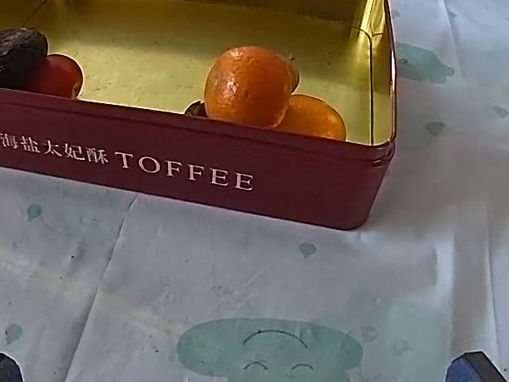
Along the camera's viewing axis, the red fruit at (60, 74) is 0.25 meters out.
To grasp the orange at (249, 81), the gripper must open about 0.04 meters.
